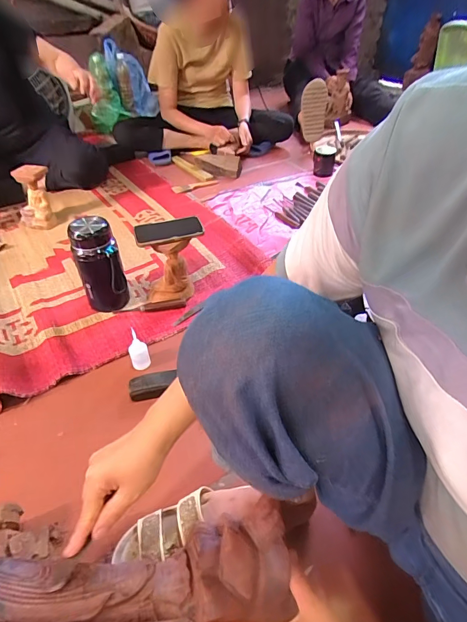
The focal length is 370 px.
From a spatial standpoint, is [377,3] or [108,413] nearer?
[108,413]

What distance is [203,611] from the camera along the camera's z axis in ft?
1.185

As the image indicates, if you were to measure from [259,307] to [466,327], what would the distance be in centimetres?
12.9

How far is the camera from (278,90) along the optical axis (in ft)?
7.451

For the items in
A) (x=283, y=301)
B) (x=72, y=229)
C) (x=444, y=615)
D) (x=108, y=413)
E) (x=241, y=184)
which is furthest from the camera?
(x=241, y=184)

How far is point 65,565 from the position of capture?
386mm

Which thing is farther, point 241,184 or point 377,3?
point 377,3

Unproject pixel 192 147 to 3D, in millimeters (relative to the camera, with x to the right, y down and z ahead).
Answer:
(-176, -697, 1575)

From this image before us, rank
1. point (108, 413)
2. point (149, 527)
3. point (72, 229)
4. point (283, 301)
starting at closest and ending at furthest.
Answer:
point (283, 301)
point (149, 527)
point (108, 413)
point (72, 229)

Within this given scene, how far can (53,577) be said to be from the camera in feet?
1.219

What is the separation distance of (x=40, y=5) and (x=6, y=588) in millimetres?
2035

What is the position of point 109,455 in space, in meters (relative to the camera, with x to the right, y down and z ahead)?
(-0.131, 0.153, 0.391)

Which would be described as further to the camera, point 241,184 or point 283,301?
point 241,184

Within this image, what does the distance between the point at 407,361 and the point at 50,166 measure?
1285 mm

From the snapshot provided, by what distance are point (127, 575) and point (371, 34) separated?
2.590m

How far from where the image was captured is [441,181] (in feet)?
0.724

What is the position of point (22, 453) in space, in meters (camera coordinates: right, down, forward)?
(-0.355, 0.240, 0.621)

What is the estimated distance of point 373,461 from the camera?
0.265m

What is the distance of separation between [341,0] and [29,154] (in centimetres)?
164.9

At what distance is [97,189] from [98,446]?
1.027m

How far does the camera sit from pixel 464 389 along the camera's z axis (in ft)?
0.792

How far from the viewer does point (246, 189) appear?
1.319 metres

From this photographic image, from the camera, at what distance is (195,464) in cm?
59.5
